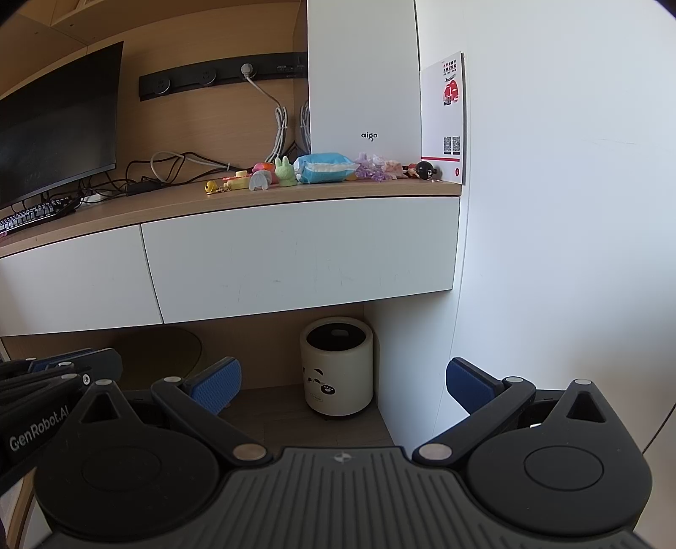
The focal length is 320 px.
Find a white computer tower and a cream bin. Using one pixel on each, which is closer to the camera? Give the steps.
White computer tower: pixel (363, 76), depth ≈ 51.9 cm
Cream bin: pixel (338, 365), depth ≈ 83.2 cm
Compare the depths: 51.9 < 83.2
Closer: white computer tower
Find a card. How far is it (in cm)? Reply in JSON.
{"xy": [448, 118], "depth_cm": 44.3}
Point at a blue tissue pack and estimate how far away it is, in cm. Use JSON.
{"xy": [325, 168], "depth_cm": 42.9}
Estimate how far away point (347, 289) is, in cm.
46.6
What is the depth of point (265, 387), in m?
1.094
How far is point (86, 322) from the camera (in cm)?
41.9
